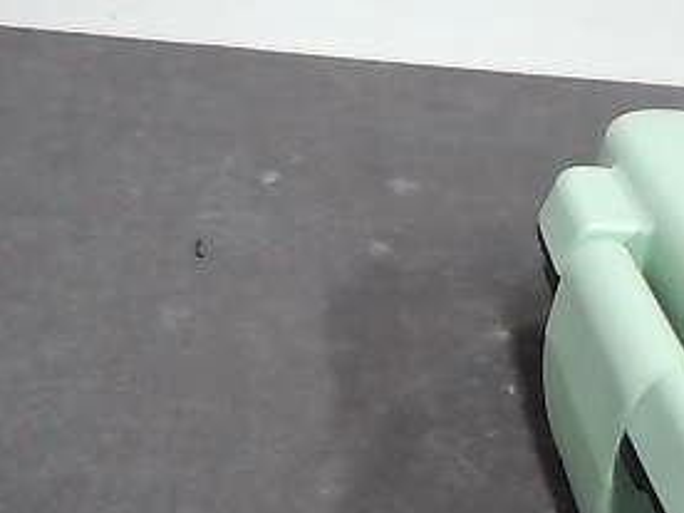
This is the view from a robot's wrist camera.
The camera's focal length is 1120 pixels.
**Question:** Check whether pixel column 573, row 102 lies at a greater depth than pixel column 117, row 380. Yes or no?
**Answer:** yes

**Question:** Need depth of pixel column 543, row 127 from the camera. Give it in centimetres.
**Answer:** 62.5

**Question:** How far into the scene is pixel column 454, row 73, counting from the camera, in centimetres?
**Answer:** 69.5

